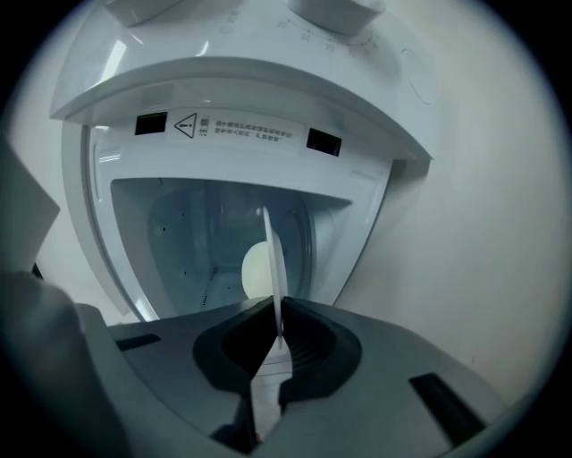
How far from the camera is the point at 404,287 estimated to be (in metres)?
0.092

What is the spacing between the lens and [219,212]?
299mm

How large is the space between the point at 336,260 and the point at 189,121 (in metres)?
0.153

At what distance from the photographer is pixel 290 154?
0.071 m

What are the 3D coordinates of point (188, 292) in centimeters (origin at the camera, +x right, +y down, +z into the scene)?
(-18.5, 11.9, 20.8)

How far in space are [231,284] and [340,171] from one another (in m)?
0.377

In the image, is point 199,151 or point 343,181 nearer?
point 199,151

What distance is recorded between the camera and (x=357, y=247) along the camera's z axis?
12.4 cm

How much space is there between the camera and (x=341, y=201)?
108 mm

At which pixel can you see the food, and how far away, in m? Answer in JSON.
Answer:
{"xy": [254, 274], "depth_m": 0.138}

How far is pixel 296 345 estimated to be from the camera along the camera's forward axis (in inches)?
3.30

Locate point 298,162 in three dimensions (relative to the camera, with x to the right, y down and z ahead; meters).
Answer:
(0.007, -0.039, 0.074)

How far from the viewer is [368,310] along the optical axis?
124 millimetres

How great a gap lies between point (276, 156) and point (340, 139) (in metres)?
0.042

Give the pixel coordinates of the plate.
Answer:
(271, 254)

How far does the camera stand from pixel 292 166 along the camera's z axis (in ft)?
0.244

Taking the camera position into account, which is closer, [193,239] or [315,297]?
[315,297]

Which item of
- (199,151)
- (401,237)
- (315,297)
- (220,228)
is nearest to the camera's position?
(199,151)

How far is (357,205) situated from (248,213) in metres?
0.266
